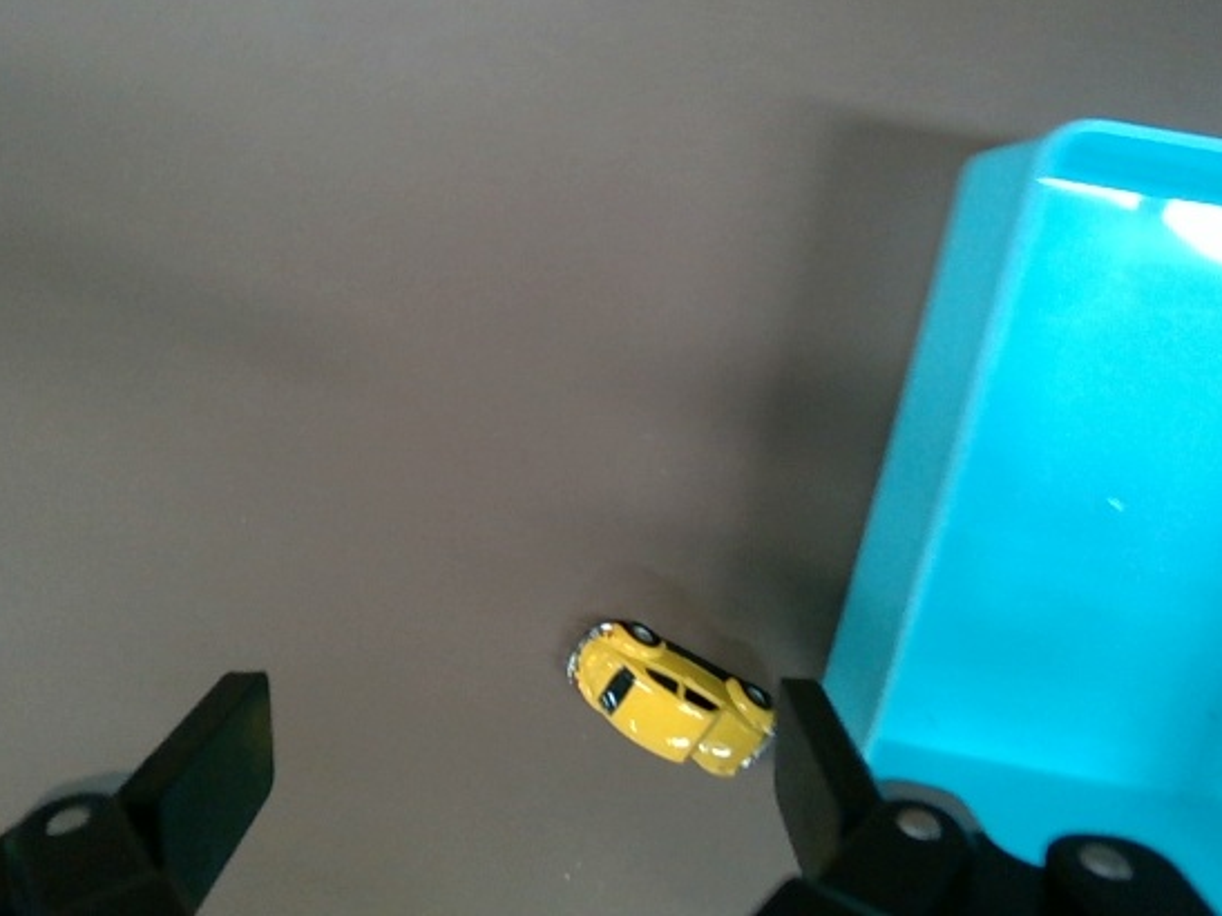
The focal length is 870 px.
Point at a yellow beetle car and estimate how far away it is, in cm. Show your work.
Pixel: (664, 698)
Endpoints: (644, 748), (694, 655)
Size in the image = sqrt((694 - 644)^2 + (748 - 655)^2) = 106 px
Real size ≈ 5.2 cm
Distance from the camera = focal length * real size / size in the image = 870 * 5.2 / 106 = 42.7 cm
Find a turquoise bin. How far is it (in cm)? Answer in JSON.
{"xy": [1066, 646], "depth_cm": 43.5}
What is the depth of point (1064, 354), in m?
0.40
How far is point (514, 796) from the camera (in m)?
0.49
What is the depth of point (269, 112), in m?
0.40
